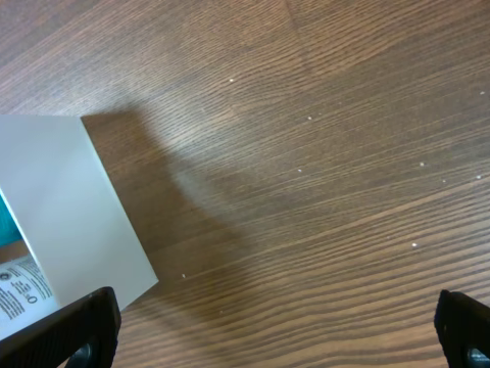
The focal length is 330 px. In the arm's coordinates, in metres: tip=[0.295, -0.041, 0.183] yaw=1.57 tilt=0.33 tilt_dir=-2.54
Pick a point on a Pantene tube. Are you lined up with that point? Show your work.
Pantene tube: at (8, 301)
Going straight down, the gripper lands at: (330, 188)
Offset right in the image ≈ -0.209 m
Offset up in the image ≈ -0.067 m
Image right, in the arm's axes = (cos(yaw), sin(yaw)) = (cos(1.57), sin(1.57)) = (0.001, 1.000)
Image up, in the arm's axes = (-sin(yaw), cos(yaw)) = (-1.000, 0.001)
Move = offset right · image right + offset up · image up = -0.209 · (0.001, 1.000) + (-0.067) · (-1.000, 0.001) = (0.067, -0.209) m
New position = tip + move = (0.295, -0.041) + (0.067, -0.209) = (0.362, -0.250) m
Length of the move = √(0.067² + (-0.209)²) = 0.219 m
Lined up (within 0.02 m)? 0.219 ≥ 0.02, so no
